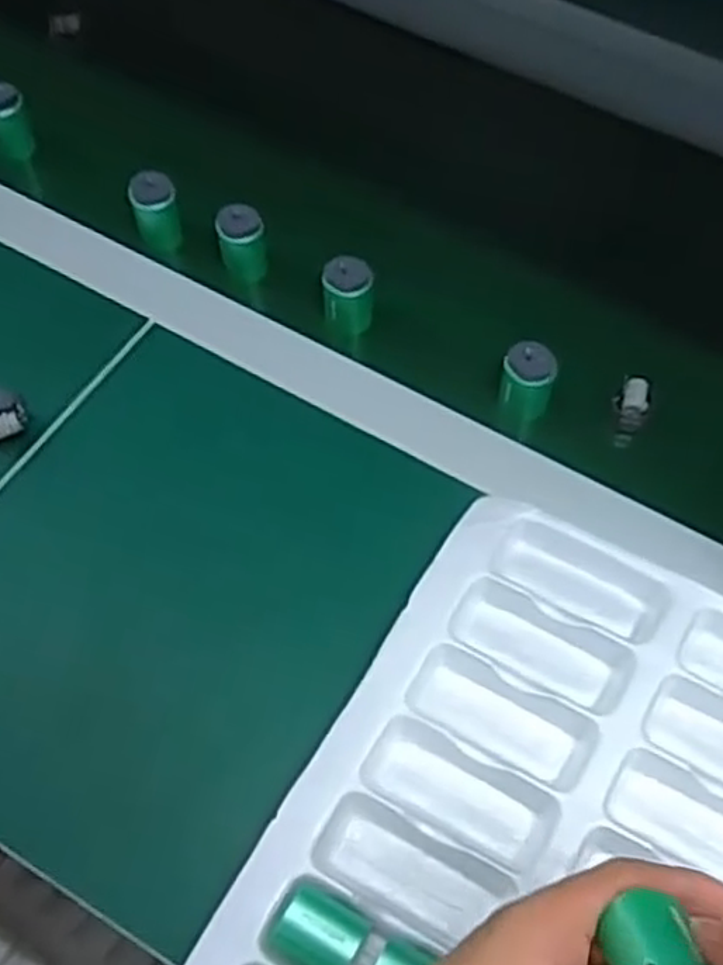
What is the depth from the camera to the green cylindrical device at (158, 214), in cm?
60.0
